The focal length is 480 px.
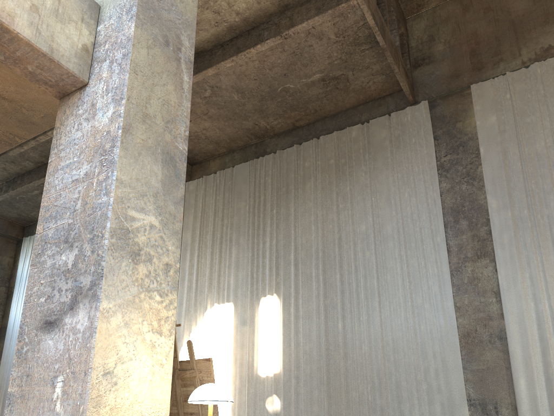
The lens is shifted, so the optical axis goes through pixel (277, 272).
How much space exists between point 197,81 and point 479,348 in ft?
29.6

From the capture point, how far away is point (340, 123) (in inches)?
508

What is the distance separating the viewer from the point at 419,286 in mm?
10334

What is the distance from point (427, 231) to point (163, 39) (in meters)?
8.30

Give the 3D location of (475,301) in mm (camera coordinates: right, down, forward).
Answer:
(4099, 610, 9801)

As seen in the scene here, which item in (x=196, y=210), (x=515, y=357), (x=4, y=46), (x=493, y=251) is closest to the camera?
(x=4, y=46)

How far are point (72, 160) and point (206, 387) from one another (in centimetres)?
176

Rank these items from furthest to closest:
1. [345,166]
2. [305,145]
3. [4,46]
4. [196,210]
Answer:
[196,210] > [305,145] > [345,166] > [4,46]

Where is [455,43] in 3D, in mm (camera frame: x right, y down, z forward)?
(4417, -5658, 11746)

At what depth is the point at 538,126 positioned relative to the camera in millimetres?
9954

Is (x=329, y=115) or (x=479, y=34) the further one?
(x=329, y=115)

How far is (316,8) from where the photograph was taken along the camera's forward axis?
31.0 feet

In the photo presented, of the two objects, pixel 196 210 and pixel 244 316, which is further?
pixel 196 210

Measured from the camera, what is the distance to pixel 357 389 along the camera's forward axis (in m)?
10.4

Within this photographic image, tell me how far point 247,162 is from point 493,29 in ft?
23.2

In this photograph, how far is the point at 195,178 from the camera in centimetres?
1533

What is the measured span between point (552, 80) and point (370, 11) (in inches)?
165

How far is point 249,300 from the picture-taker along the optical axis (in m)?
12.6

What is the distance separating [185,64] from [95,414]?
103 inches

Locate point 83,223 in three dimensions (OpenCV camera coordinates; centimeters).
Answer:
(-117, -29, 287)

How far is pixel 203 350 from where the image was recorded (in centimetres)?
1290

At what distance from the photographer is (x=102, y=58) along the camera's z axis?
10.8 feet

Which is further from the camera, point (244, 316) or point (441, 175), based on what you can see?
point (244, 316)
